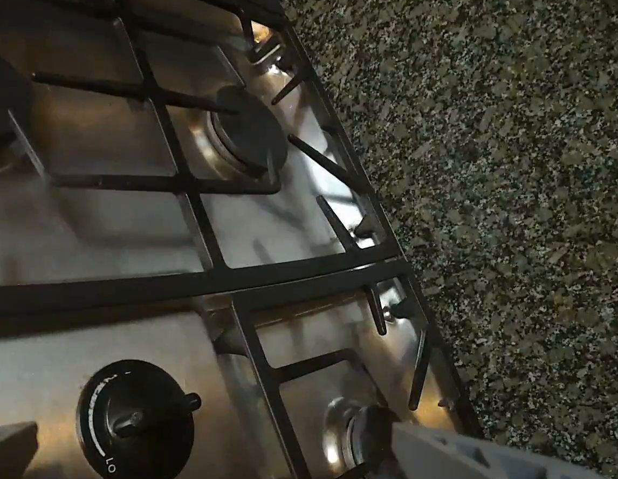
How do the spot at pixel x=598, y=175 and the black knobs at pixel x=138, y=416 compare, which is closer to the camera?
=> That's the black knobs at pixel x=138, y=416.
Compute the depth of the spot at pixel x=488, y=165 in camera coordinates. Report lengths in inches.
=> Close to 20.9 in.
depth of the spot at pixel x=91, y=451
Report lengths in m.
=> I'd estimate 0.228 m.
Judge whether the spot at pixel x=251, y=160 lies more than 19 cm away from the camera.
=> Yes
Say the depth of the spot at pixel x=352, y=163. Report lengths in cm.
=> 53.5 cm, roughly.
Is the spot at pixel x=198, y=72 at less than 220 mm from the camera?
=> No
